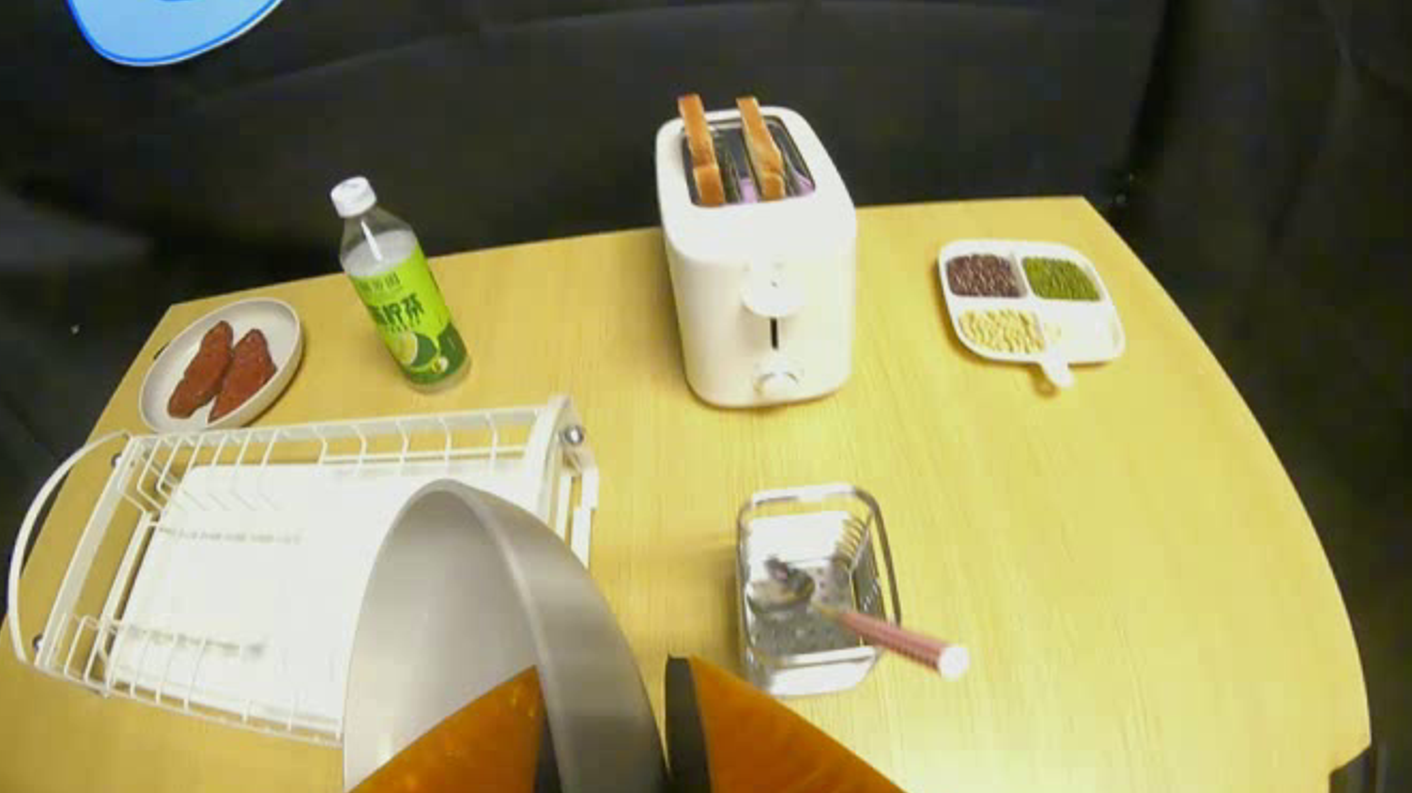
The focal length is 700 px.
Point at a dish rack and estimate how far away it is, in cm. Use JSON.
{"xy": [202, 616], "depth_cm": 41.2}
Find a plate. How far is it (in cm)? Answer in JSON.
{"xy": [268, 317], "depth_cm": 64.5}
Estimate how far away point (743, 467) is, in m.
0.46
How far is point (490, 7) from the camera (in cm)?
54.7
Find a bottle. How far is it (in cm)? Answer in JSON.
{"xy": [384, 257], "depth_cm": 45.5}
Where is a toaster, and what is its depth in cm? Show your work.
Pixel: (762, 246)
Edges: (668, 260), (855, 235)
Size in pixels = √((855 - 668)² + (260 - 235)²) = 189 px
Physical size ≈ 11.2 cm
Distance = focal length · physical size / size in pixels = 700 · 11.2 / 189 = 41.5 cm
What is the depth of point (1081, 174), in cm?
74.8
